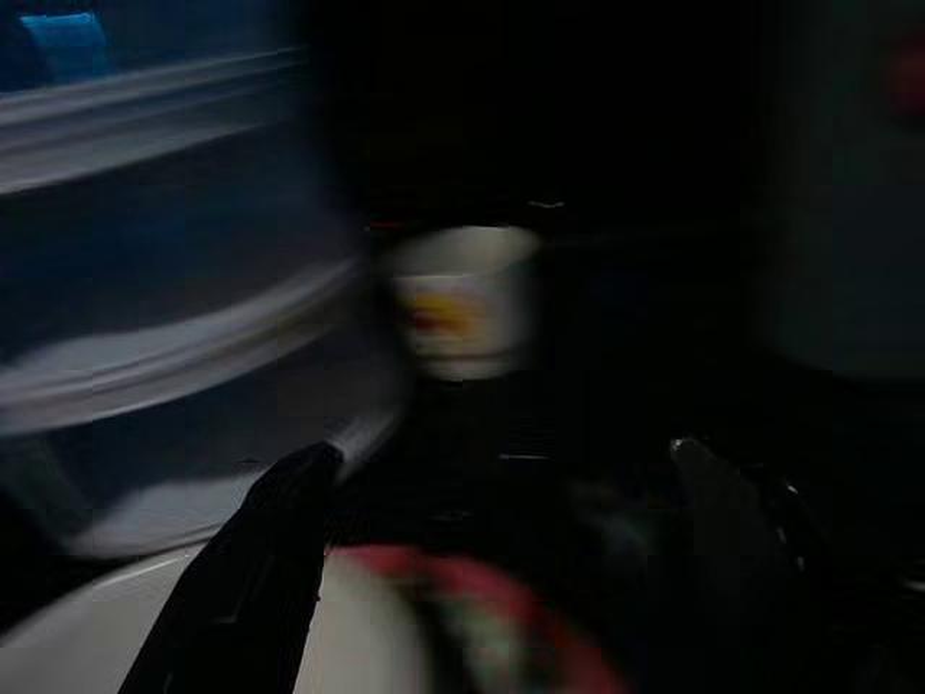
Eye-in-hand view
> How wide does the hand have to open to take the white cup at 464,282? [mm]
85 millimetres.
